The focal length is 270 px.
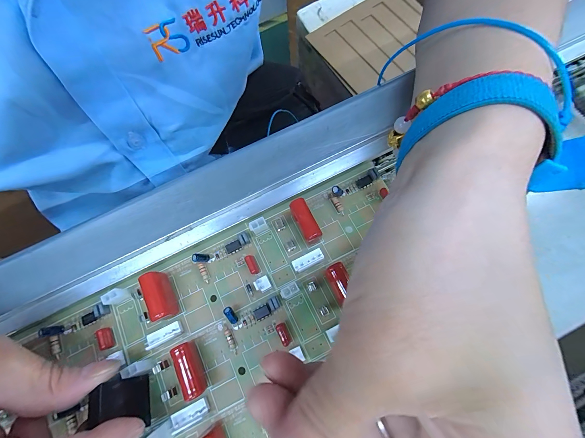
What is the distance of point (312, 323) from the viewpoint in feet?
0.512

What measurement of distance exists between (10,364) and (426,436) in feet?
0.524

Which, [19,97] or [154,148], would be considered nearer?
[19,97]

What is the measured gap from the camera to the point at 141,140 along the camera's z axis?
19.5 cm

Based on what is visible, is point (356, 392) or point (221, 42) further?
point (221, 42)

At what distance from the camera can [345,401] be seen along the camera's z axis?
6.4 cm

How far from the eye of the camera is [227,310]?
0.496 feet

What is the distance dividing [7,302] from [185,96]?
16.5 centimetres

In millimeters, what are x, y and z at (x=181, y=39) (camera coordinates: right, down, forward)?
(-69, -112, 166)

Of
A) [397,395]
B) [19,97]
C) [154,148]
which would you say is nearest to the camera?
[397,395]

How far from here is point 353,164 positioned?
18.2 cm

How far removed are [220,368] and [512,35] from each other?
0.211 metres

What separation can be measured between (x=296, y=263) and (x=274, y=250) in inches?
0.65

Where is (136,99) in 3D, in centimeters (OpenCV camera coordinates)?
(-10.4, -8.0, 17.7)

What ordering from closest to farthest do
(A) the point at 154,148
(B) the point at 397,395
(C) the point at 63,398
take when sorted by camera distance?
(B) the point at 397,395
(C) the point at 63,398
(A) the point at 154,148

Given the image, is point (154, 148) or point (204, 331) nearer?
point (204, 331)

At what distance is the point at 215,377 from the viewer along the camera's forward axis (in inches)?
5.95

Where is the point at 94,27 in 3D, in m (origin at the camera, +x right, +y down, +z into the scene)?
(-0.109, -0.105, 0.146)

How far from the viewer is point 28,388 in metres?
0.113

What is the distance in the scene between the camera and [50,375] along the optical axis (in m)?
0.120

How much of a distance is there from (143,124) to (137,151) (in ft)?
0.074

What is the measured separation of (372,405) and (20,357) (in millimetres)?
148

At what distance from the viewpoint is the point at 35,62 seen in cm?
13.2
